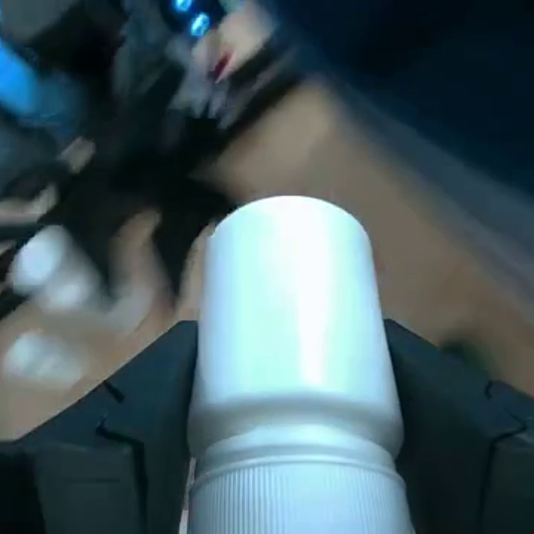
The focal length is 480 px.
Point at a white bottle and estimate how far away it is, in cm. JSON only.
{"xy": [287, 334], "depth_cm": 8.4}
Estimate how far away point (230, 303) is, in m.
0.092
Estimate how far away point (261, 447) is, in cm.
7.4
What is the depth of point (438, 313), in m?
0.393
